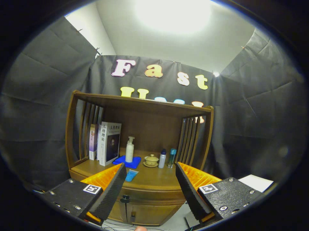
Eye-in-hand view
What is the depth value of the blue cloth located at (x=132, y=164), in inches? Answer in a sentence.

Along the camera's viewing axis, the blue cloth located at (x=132, y=164) is 19.6 inches out.

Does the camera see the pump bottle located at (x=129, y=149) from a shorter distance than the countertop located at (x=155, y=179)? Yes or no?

no

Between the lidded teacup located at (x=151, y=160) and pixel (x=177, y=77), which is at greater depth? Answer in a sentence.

Between pixel (x=177, y=77) and the lidded teacup located at (x=151, y=160), the one that lies farther from the camera is pixel (x=177, y=77).

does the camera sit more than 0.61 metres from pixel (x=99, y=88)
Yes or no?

yes

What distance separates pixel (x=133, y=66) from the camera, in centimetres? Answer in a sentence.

Looking through the camera, pixel (x=133, y=66) is about 124.3 centimetres away.

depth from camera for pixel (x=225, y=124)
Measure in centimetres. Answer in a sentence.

The range from the camera to pixel (x=225, y=124) is 97.2 centimetres.

